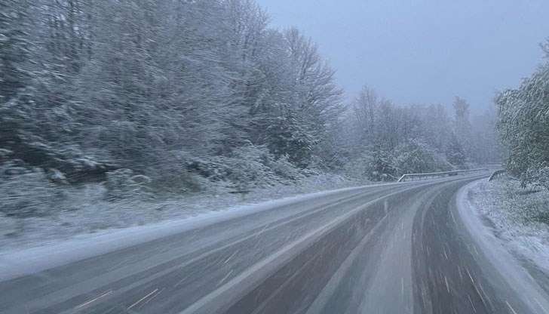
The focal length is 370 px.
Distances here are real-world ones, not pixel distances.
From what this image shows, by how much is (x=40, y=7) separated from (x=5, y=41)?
3.30 metres

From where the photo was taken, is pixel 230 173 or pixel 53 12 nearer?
pixel 53 12

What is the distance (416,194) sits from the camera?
65.1 feet

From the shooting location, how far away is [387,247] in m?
6.58

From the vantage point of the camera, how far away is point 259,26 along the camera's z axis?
26.8 m

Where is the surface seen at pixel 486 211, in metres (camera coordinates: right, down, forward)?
(7.34, 1.89, 12.69)

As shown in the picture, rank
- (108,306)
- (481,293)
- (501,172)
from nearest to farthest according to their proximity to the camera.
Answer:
(108,306) → (481,293) → (501,172)

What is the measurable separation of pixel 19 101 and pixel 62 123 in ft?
5.27

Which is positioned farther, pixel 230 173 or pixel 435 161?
pixel 435 161

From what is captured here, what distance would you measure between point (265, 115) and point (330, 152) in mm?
10658

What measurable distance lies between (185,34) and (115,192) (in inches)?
276

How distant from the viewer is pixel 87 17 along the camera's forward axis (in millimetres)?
13391

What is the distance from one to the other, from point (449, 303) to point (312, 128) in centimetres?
2627

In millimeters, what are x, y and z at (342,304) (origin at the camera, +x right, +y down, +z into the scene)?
(708, 1530, 3807)

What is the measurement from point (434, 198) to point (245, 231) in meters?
12.7

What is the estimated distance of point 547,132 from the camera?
1192 cm

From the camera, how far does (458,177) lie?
161 ft

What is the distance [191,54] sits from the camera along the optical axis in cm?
1496

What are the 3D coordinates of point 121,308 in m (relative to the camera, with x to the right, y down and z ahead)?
(-1.47, 1.44, 3.50)

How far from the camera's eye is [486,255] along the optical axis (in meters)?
6.15

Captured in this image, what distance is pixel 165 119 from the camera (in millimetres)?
13391

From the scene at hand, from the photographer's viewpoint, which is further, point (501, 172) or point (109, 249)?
point (501, 172)

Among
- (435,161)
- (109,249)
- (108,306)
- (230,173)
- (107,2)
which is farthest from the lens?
(435,161)
